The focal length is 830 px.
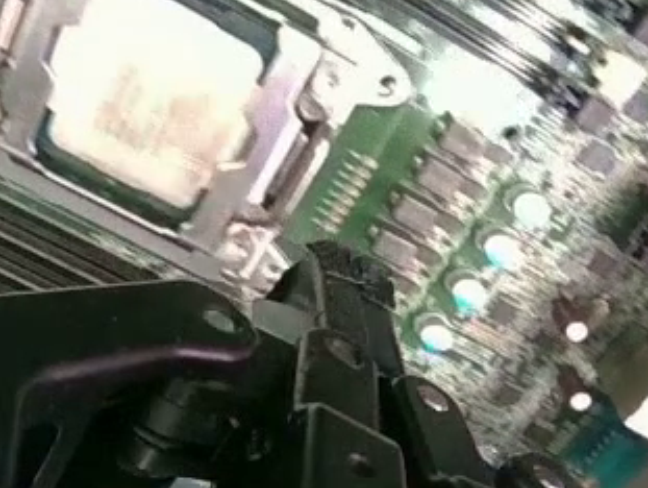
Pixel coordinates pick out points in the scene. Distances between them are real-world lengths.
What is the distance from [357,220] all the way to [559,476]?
0.349 ft

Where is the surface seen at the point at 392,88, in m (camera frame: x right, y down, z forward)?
(0.016, -0.036, 0.202)

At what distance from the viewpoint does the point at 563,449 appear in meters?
0.242

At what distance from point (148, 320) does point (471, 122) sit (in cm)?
12.5

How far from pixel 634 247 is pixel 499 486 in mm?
111

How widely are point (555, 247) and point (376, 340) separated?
9.8 cm

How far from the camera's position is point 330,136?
0.203 m

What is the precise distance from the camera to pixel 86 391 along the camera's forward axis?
0.088 meters

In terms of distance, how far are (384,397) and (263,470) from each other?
0.030 m

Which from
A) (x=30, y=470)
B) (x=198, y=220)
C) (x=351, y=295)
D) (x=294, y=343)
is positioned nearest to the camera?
(x=30, y=470)

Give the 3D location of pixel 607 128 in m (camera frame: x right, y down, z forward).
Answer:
(0.068, -0.027, 0.206)

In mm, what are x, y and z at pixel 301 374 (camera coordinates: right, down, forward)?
(-3, 17, 108)

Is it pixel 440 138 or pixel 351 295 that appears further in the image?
pixel 440 138

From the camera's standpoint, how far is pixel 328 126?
0.202m

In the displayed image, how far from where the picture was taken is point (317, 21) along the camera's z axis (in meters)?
0.194

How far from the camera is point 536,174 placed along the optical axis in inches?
8.28

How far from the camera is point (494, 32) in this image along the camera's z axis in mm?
196

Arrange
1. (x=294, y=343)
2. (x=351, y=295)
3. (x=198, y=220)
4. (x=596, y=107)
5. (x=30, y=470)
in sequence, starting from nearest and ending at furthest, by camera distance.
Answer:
(x=30, y=470) → (x=294, y=343) → (x=351, y=295) → (x=596, y=107) → (x=198, y=220)

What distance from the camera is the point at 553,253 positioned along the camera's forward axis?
0.716ft

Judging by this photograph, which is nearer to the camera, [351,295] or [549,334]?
[351,295]

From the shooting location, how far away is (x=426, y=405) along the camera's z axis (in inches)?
4.78

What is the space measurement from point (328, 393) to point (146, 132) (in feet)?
0.361

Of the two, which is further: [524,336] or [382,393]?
[524,336]
